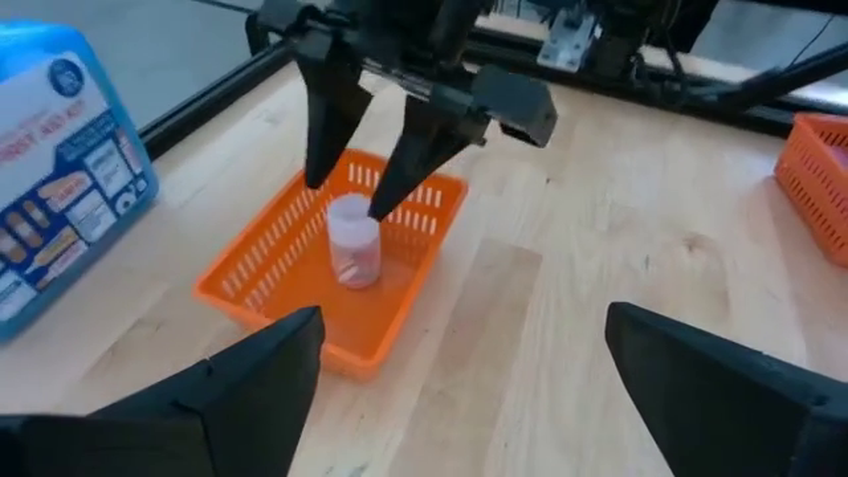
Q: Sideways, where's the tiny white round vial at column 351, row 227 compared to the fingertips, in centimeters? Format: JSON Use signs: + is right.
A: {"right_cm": -6}
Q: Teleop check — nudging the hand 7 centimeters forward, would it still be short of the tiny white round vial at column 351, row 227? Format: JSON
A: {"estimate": true}
